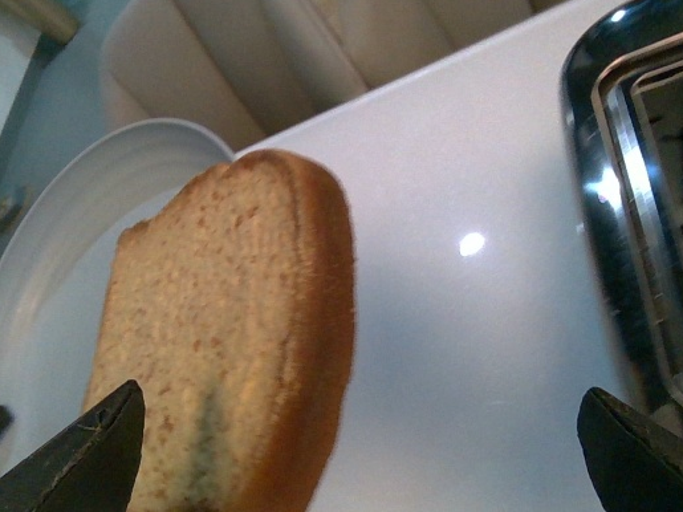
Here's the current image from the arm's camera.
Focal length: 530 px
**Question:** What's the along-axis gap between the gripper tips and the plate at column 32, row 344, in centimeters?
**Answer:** 15.6

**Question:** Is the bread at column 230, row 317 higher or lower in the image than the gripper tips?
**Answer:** Higher.

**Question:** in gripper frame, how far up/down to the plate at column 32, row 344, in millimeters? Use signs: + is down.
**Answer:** 102

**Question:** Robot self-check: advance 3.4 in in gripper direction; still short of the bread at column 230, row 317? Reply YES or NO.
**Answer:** NO.

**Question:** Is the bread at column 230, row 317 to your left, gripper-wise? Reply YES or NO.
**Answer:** YES.

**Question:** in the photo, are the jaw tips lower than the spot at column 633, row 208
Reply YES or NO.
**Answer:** YES.

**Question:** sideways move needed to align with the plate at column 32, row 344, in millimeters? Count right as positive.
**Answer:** -164

